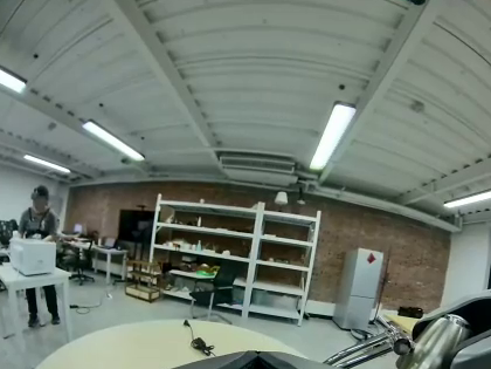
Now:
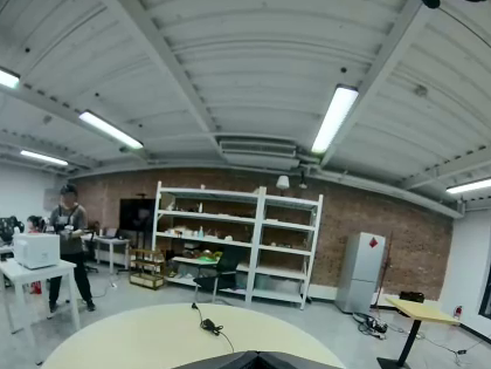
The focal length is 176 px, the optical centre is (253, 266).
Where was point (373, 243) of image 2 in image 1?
[371, 258]
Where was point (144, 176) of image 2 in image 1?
[145, 188]
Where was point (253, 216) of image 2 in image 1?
[251, 231]
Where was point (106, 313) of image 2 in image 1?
[101, 324]
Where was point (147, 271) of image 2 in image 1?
[144, 282]
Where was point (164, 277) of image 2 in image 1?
[160, 289]
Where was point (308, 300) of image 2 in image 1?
[305, 316]
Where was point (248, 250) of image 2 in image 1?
[245, 264]
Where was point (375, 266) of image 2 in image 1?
[373, 282]
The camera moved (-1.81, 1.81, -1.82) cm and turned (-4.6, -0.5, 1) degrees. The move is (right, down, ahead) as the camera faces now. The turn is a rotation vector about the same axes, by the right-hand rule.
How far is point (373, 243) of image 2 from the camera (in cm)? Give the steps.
Match in image 1: (371, 258)
Lens distortion: too large to triangulate
Estimated depth ~ 276.8 cm
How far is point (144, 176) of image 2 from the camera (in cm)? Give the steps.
Match in image 1: (145, 188)
Lens distortion: too large to triangulate
Estimated depth ~ 350.4 cm
